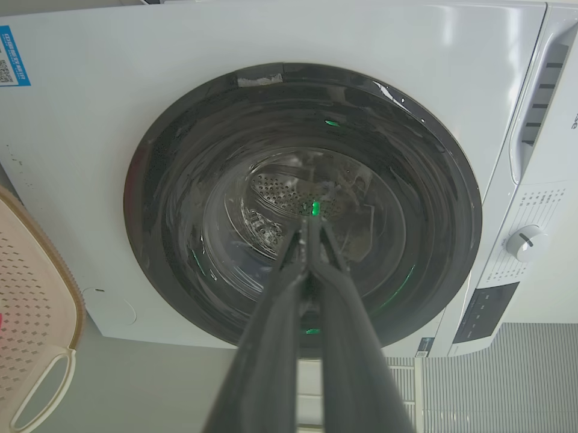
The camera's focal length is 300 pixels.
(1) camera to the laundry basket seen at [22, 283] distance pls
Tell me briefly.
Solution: The depth is 46.4 cm.
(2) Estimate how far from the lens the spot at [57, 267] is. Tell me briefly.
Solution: 44.8 cm.
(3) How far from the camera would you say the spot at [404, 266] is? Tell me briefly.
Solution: It's roughly 44.4 cm from the lens.
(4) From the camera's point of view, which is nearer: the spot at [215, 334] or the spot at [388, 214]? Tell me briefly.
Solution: The spot at [388, 214] is nearer.
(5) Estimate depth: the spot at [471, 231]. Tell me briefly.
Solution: 37.7 cm or so.
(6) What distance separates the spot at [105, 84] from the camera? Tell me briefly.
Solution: It's roughly 37.5 cm from the lens.
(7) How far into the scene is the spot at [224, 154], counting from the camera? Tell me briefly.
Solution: The spot at [224, 154] sits about 38.6 cm away.
